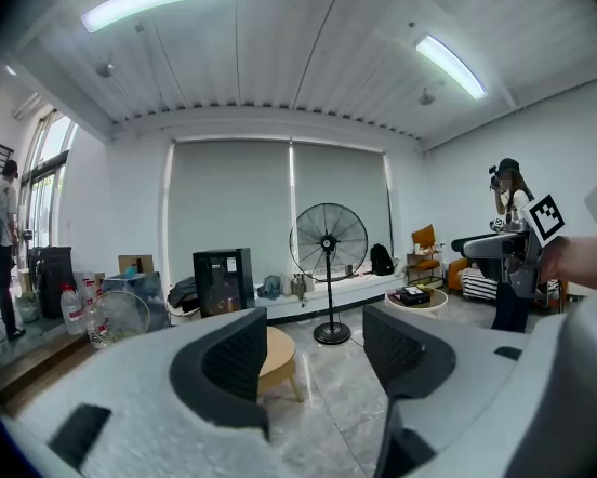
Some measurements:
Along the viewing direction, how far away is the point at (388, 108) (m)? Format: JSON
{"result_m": 1.80}
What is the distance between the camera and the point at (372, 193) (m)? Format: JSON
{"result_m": 2.63}
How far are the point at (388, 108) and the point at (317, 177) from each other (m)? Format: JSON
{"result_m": 1.57}
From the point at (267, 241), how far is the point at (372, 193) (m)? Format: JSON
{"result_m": 1.96}
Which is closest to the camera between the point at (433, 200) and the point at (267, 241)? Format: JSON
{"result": "point at (267, 241)"}
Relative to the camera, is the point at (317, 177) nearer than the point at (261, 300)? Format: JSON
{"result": false}
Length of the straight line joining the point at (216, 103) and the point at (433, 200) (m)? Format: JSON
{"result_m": 4.12}
